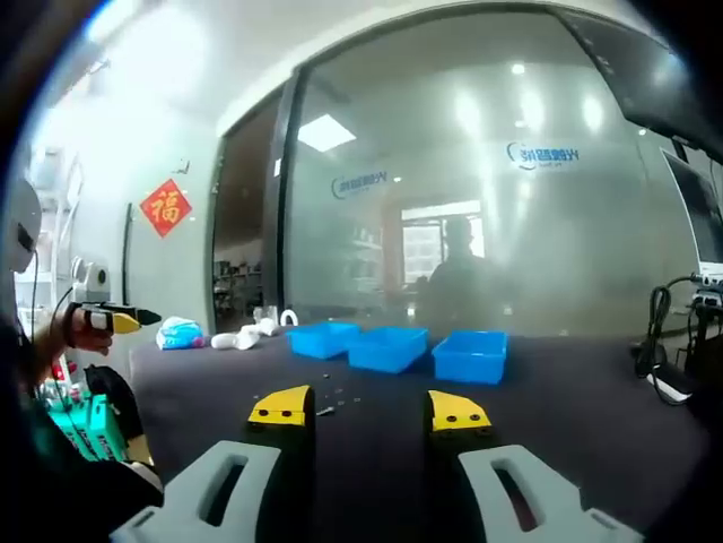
[request] Compare the depth of the bins near 390,347 and the spot at pixel 498,221; which is closer to the camera?
[reply] The bins near 390,347.
[request] Find the depth of the spot at pixel 244,291.
[reply] ~1458mm.
[request] dist the spot at pixel 244,291 to the spot at pixel 444,214?
[reply] ~1375mm.
[request] What's the camera's distance to the spot at pixel 542,434?
[reply] ~161mm.
[request] What depth does the camera see the spot at pixel 260,121 at?
[reply] ~1266mm.
